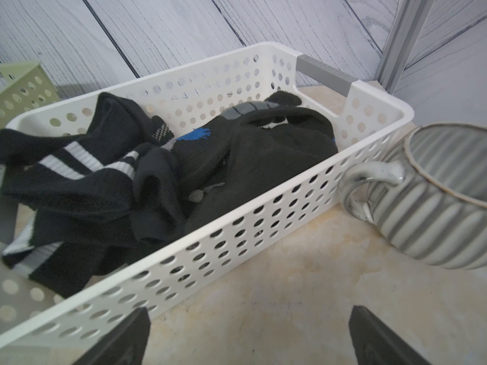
To point right at the white basket at (211, 238), I need to shift 23 mm to the left and 17 mm up.
Along the tool axis, the white basket at (211, 238) sits beyond the tool tip by 29 mm.
